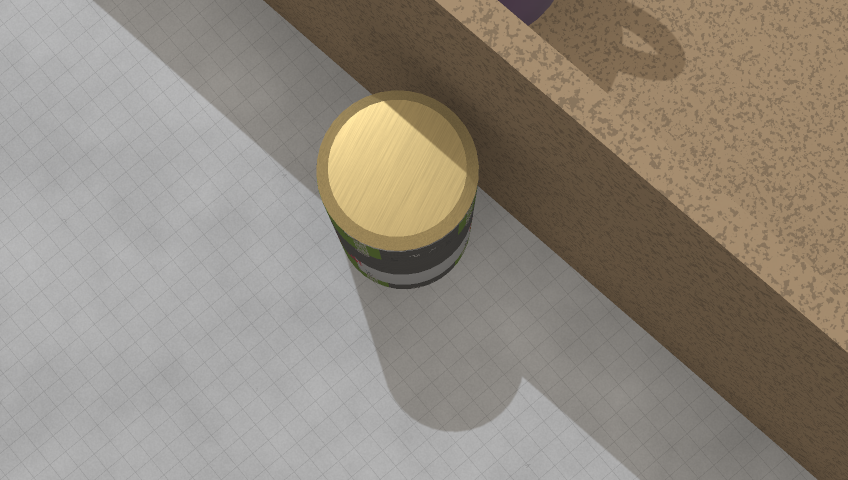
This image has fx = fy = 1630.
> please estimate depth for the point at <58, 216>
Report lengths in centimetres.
Approx. 66.1 centimeters
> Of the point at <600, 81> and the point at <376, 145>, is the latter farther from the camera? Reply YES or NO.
NO
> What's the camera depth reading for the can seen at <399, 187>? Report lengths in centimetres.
Approx. 52.6 centimeters
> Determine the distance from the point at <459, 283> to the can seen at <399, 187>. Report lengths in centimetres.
Approx. 13.7 centimeters
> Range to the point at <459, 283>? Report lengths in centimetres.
Approx. 65.6 centimeters
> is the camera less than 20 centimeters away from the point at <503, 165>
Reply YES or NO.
NO
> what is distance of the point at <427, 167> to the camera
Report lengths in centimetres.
Approx. 52.7 centimeters
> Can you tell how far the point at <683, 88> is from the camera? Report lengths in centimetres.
Approx. 66.3 centimeters
